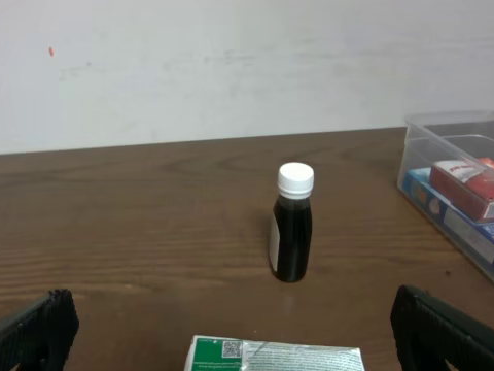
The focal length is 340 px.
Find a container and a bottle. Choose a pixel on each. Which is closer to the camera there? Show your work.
Container: pixel (475, 139), depth ≈ 42.8 cm
Bottle: pixel (292, 217), depth ≈ 29.0 cm
Comparison: 29.0 < 42.8
Closer to the camera: bottle
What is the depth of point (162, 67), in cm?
54.4
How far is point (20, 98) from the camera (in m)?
0.545
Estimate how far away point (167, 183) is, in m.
0.486
